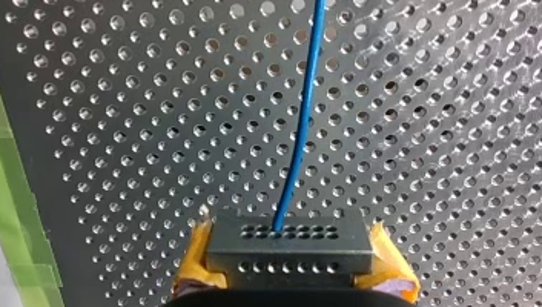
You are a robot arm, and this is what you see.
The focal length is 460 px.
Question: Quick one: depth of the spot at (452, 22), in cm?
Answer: Depth: 30.5 centimetres.

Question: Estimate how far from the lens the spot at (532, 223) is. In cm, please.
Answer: 36.5 centimetres, roughly.

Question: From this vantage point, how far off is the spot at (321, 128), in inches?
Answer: I'd estimate 13.3 inches.

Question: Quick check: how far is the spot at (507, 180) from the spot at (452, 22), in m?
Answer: Around 0.131 metres.

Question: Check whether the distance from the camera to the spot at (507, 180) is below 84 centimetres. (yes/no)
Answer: Yes

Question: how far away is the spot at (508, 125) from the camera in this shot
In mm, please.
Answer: 331 millimetres from the camera.

